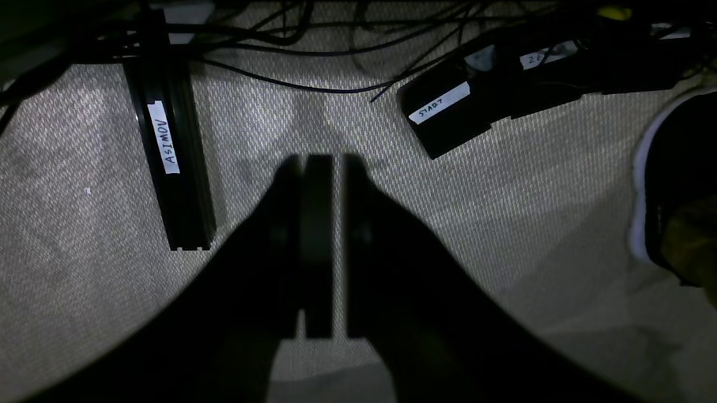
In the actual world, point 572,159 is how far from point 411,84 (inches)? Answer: 9.3 in.
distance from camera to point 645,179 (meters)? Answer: 0.557 m.
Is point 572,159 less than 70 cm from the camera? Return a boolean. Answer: True
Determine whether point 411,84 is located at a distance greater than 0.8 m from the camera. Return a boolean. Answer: False
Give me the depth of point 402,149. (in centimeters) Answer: 52.2 cm.
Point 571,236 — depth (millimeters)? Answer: 611 mm.
